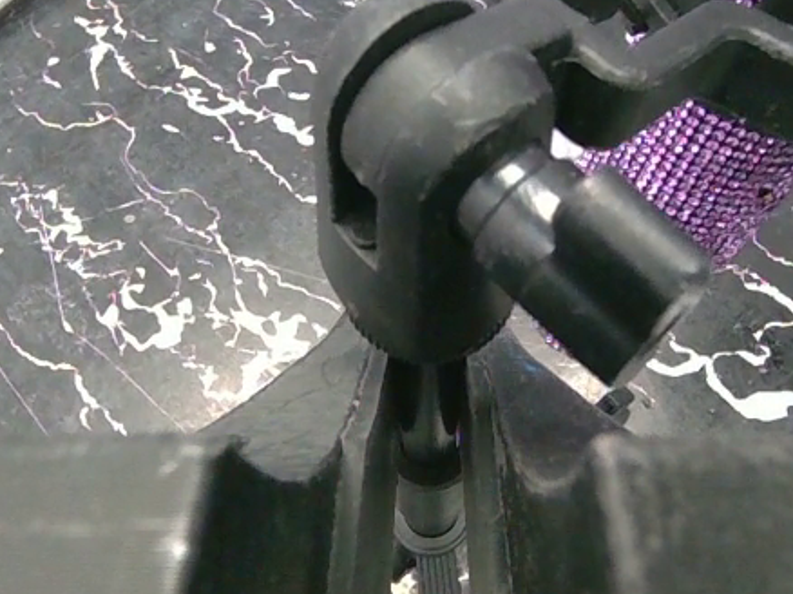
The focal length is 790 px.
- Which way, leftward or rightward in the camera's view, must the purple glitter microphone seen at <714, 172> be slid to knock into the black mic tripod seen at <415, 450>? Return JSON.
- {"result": "leftward"}
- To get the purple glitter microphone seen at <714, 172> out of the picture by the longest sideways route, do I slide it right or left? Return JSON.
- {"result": "left"}
